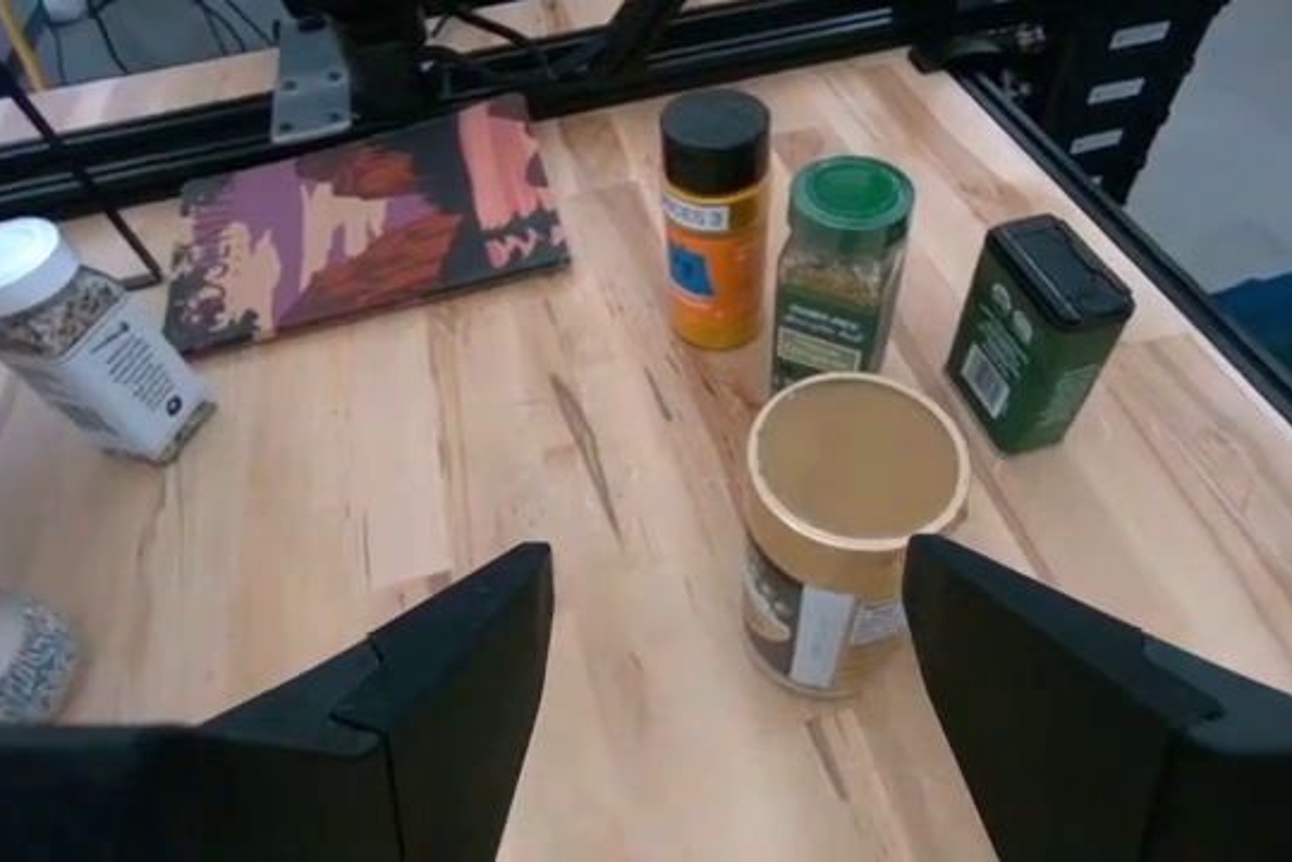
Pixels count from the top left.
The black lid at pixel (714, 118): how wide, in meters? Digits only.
0.040
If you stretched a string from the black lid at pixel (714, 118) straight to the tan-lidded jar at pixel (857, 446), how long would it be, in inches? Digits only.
6.3
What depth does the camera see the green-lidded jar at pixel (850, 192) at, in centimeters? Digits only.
27.7
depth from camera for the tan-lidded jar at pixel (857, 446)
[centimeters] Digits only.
21.3
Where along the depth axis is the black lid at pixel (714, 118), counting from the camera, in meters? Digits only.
0.304
